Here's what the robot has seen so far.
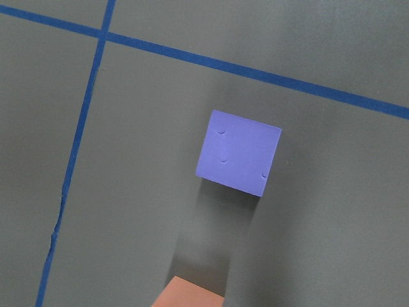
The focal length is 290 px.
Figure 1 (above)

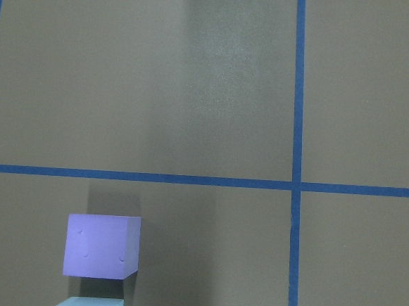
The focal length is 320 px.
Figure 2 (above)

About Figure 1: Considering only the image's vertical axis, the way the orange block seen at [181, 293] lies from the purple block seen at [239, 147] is down.
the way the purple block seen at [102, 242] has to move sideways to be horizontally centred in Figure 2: right.
